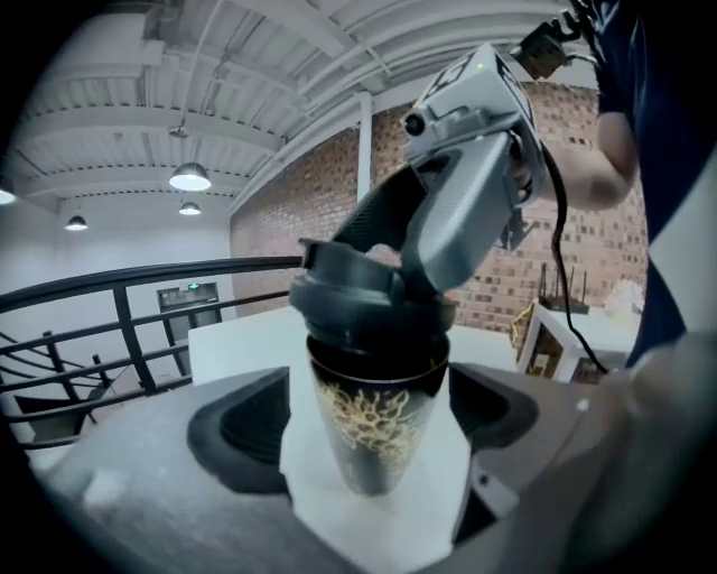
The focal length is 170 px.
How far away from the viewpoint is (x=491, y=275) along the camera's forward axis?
2.824 feet

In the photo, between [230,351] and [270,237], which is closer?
[230,351]

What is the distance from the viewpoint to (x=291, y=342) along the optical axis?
39.3 centimetres

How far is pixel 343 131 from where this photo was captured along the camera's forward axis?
1.361 metres

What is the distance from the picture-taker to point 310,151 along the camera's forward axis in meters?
1.677

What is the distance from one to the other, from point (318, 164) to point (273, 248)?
139.5cm

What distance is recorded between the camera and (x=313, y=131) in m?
1.469

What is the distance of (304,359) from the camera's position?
0.325 m

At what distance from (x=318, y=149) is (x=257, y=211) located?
186.0 centimetres

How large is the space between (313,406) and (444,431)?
0.180 meters

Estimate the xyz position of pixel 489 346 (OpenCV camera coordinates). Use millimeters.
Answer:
(307, 154, 340)

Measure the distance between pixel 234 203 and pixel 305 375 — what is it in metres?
4.907

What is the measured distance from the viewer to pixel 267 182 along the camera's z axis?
7.872ft

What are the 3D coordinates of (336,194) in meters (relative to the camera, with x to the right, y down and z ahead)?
(-0.248, -0.859, 1.506)

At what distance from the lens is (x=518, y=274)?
76.3 cm

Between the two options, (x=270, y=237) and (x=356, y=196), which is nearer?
(x=356, y=196)

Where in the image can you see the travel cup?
(374,420)

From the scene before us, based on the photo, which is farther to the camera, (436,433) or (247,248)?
(247,248)
